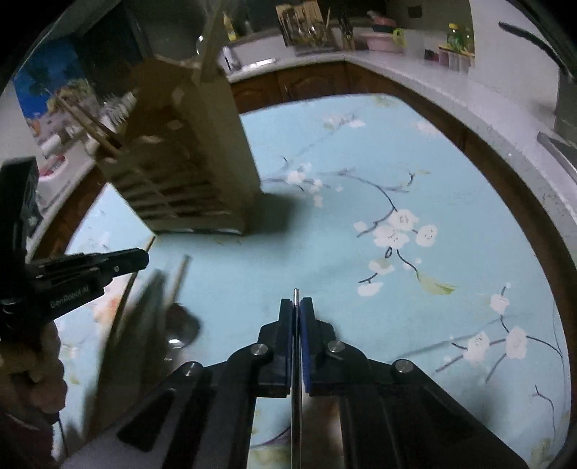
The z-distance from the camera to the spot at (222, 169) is 160 mm.
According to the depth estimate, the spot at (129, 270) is 158 mm from the camera.
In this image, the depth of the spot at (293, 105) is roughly 407 mm.
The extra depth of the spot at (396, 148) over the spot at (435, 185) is 51 mm.
